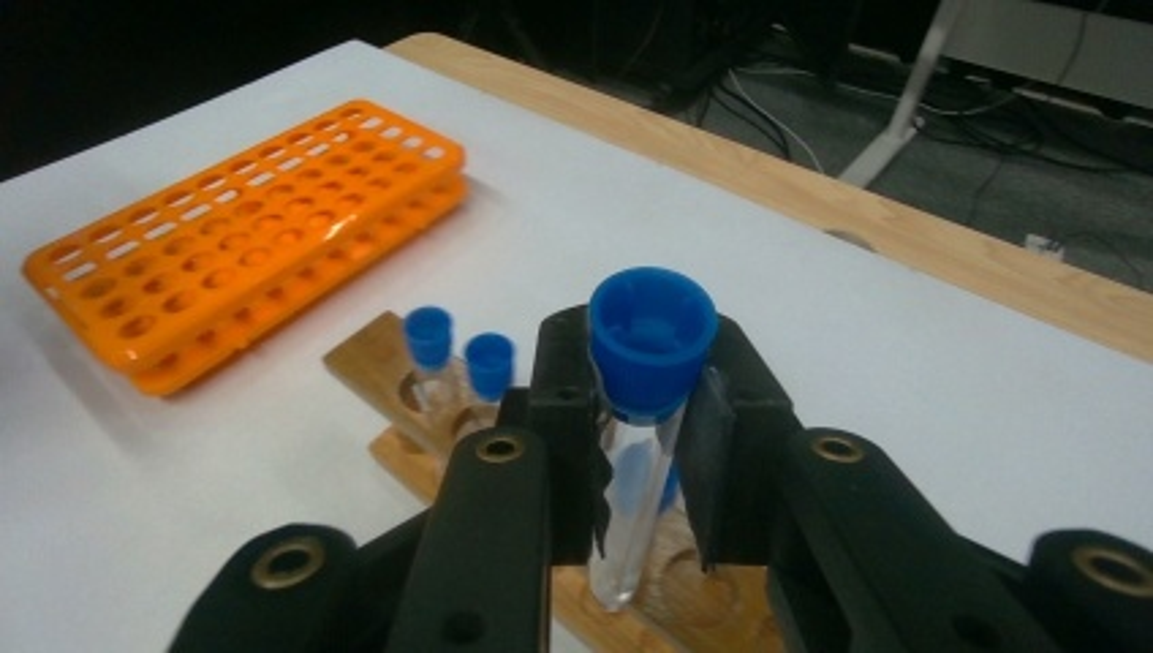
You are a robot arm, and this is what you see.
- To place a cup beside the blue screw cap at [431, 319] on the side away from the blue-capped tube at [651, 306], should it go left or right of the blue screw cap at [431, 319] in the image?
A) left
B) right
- A) left
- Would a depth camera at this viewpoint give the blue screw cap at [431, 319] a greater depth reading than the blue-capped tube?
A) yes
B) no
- A) yes
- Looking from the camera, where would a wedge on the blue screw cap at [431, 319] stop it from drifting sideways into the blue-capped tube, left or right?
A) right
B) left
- A) right
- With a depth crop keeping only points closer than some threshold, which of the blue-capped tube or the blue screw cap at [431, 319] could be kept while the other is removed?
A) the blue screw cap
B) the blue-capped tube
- B) the blue-capped tube
